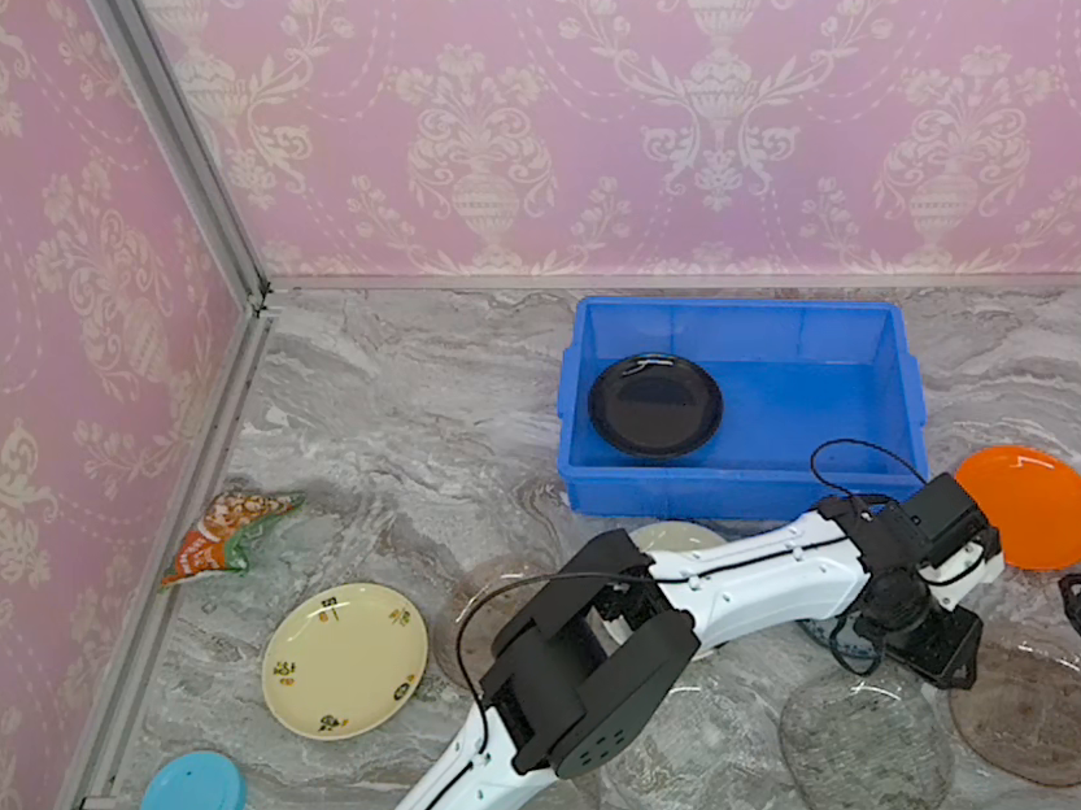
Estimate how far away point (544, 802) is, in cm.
83.9
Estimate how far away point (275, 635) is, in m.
0.926
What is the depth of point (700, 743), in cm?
87.3
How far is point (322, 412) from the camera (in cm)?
111.1
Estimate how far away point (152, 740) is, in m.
0.877
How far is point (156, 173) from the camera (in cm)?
106.7
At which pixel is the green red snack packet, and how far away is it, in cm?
(231, 528), 98.0 cm
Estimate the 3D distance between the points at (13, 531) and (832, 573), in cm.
69.7
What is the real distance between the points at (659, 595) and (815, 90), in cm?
66.9
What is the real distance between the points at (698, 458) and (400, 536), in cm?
33.0
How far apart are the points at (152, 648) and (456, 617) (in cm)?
30.4
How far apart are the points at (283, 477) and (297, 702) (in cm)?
27.3
